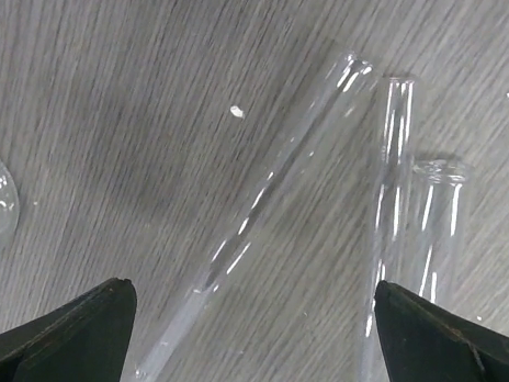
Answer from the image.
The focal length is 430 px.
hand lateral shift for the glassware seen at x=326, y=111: right: 1.1 inches
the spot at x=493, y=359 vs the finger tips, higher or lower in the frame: lower
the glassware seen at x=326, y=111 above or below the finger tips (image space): above
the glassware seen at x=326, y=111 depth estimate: 6.2 inches
